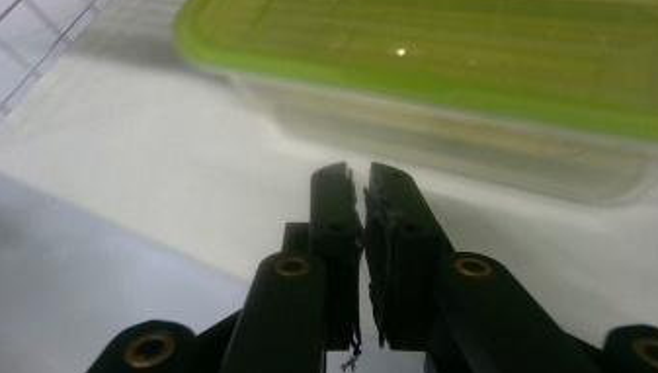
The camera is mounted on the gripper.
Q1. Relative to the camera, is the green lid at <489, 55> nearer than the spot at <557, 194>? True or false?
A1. false

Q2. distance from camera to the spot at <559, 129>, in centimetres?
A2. roughly 8.8 centimetres

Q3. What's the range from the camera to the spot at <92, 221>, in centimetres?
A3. roughly 18.2 centimetres

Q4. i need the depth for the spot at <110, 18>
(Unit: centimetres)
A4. roughly 23.5 centimetres

